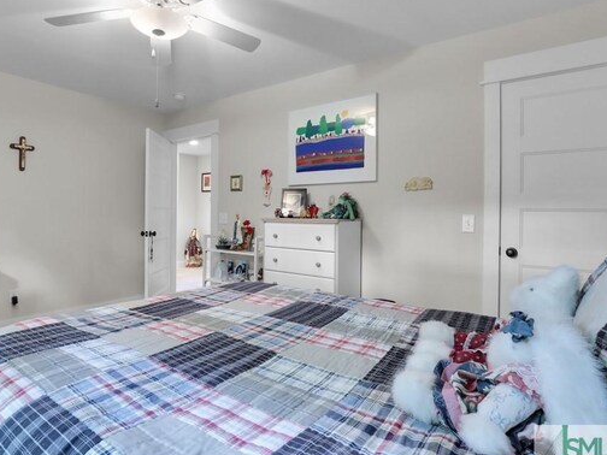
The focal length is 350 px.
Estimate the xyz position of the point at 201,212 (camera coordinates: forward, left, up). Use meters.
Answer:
(7.23, 2.15, 0.32)

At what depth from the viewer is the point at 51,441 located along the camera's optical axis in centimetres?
64

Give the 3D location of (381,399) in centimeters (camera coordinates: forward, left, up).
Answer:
(87, -18, -40)

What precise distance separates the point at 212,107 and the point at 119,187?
142 cm

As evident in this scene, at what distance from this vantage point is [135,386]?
0.83 meters

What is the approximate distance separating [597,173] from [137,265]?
428 centimetres

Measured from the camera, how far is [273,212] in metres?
3.44

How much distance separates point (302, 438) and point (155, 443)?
28 cm

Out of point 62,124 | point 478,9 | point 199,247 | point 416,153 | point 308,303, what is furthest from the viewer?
point 199,247

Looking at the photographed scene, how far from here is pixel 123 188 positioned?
3961 mm

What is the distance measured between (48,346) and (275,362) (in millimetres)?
688

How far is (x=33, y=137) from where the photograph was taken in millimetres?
3179

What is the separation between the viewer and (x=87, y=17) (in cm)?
171

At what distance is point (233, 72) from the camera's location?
10.1ft

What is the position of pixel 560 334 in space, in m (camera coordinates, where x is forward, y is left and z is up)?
(0.70, -0.47, -0.20)

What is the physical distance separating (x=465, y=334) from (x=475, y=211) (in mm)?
1568

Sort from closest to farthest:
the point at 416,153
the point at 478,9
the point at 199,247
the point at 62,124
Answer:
the point at 478,9
the point at 416,153
the point at 62,124
the point at 199,247

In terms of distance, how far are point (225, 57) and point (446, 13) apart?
1588mm

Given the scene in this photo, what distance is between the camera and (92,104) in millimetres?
3592

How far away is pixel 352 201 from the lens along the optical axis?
2955 mm

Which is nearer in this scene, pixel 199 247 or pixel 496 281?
pixel 496 281

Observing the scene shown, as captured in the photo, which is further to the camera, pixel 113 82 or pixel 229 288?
pixel 113 82

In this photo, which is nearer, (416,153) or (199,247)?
(416,153)
